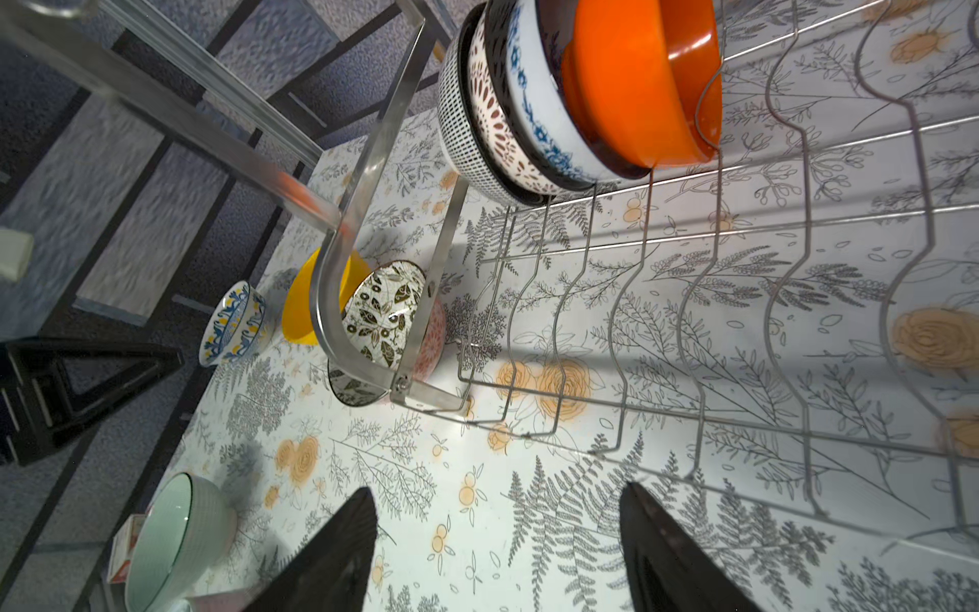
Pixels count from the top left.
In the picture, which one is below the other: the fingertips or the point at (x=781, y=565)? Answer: The point at (x=781, y=565)
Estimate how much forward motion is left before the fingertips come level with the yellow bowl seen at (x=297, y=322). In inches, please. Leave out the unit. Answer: 10
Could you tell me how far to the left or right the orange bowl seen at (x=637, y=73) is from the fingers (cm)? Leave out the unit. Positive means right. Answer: +6
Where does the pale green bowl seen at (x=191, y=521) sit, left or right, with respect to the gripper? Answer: left
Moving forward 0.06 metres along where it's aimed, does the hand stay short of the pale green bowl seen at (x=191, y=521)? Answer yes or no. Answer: Yes
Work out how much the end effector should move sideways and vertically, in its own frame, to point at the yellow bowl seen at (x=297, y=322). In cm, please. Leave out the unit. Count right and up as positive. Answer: -22, -9
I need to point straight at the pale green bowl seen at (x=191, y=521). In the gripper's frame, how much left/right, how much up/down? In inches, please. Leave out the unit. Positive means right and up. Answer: -11, -9
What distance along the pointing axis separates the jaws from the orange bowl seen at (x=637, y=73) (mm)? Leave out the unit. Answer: 106
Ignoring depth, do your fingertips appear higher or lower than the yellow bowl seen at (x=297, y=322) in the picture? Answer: Lower
